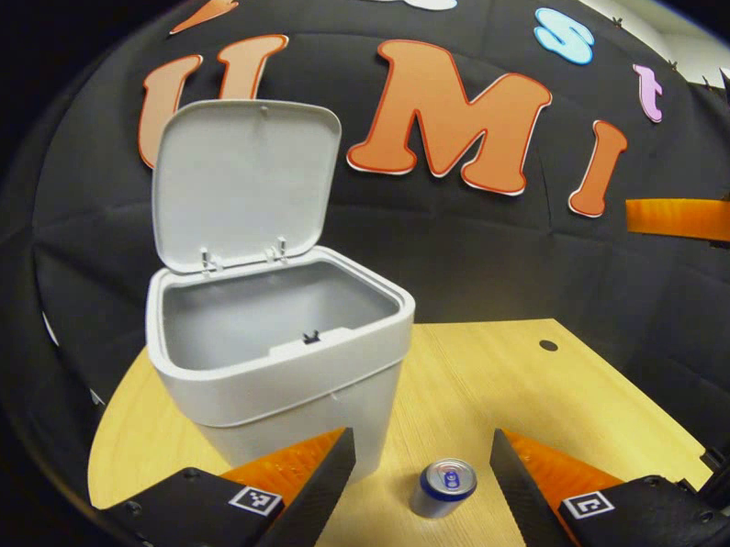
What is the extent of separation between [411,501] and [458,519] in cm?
6.9

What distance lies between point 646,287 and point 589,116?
2.386 feet

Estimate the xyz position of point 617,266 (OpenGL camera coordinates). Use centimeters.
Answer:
(77.0, 4.6, -66.3)

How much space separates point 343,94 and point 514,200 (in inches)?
17.09

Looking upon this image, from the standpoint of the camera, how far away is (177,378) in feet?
0.469

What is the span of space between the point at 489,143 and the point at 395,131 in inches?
7.56

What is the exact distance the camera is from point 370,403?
236 mm

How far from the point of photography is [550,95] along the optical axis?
43.4 cm

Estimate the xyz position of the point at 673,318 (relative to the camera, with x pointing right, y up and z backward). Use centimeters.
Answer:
(104.8, -14.9, -57.4)

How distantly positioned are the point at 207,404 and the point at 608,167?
0.911 meters

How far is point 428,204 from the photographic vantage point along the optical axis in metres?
0.554

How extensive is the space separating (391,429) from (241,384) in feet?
1.044

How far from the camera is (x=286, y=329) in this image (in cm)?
41.5

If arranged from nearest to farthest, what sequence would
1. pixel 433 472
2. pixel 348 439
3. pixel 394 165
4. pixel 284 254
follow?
pixel 348 439
pixel 433 472
pixel 284 254
pixel 394 165

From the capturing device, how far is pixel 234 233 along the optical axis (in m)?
0.321

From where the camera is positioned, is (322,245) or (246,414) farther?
(322,245)

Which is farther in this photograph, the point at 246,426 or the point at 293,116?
the point at 293,116

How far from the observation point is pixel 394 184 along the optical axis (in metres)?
0.527

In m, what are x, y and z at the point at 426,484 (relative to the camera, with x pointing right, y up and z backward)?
(0.048, -0.228, -0.209)

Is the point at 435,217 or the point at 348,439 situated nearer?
the point at 348,439

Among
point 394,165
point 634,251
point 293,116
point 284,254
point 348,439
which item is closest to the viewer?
point 348,439

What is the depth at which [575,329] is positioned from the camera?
31.02 inches

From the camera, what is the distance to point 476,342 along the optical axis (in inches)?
24.70
